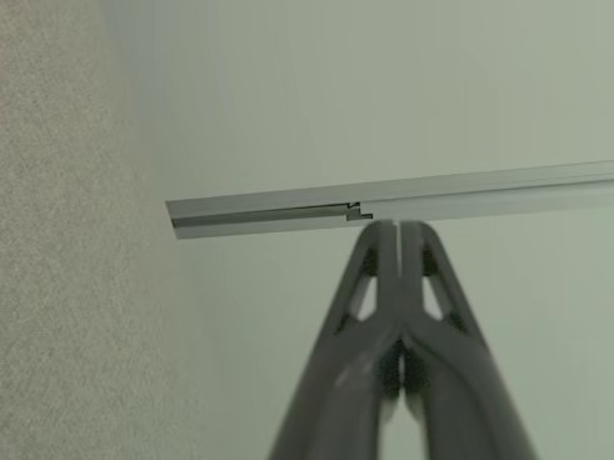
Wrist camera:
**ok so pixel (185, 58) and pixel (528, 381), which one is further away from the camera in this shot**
Pixel (528, 381).

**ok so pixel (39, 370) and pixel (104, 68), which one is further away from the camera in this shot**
Pixel (104, 68).

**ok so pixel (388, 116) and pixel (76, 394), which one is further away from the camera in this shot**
Pixel (388, 116).

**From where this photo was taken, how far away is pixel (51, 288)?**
288mm.

